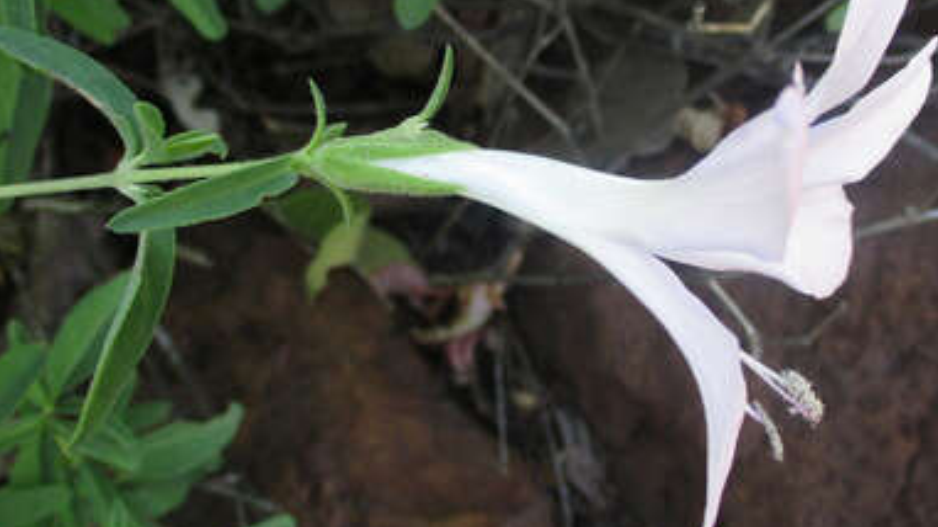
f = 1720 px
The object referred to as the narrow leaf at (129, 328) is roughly 21 millimetres long.
